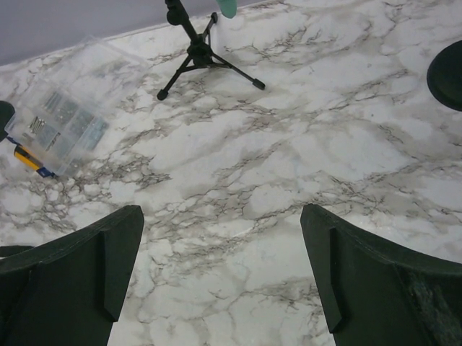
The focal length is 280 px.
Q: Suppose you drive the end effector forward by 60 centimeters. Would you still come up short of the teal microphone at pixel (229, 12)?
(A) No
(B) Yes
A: (A)
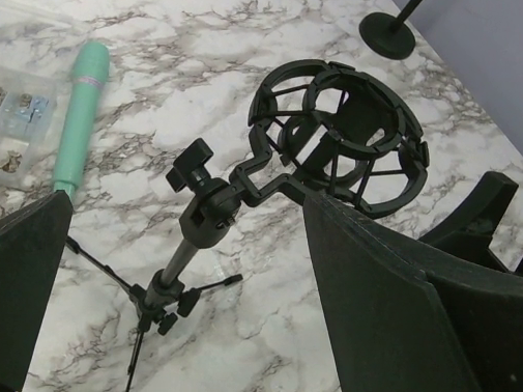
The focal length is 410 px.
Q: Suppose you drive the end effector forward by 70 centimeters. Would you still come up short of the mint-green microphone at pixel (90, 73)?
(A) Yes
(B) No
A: (B)
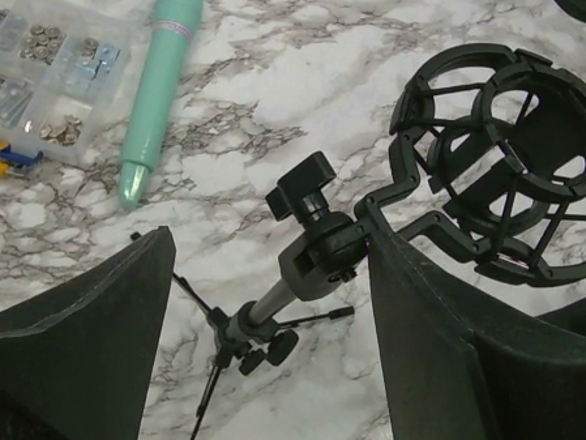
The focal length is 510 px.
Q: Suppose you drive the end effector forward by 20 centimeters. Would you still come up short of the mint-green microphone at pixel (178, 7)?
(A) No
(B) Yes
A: (B)
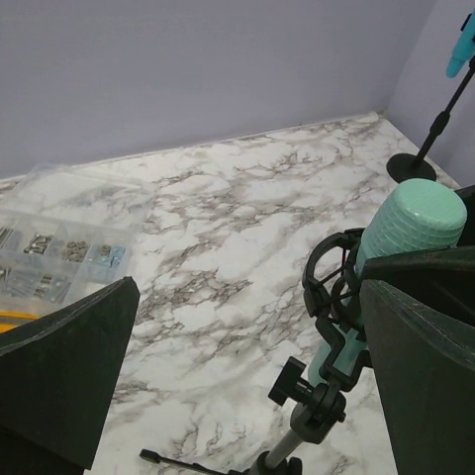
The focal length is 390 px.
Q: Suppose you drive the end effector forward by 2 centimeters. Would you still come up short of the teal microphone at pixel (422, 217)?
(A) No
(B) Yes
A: (B)
